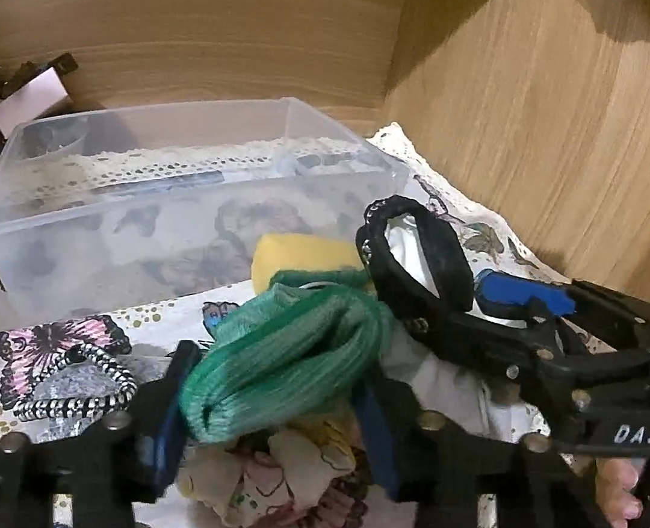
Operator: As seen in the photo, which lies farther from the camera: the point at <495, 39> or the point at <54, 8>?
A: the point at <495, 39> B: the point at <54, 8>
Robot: A
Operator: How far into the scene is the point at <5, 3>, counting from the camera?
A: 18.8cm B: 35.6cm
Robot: A
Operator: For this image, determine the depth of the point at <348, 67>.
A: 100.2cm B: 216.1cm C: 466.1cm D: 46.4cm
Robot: D
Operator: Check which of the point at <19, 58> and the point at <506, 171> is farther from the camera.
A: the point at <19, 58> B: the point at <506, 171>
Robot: B
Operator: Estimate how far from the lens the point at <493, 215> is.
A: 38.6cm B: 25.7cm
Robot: A
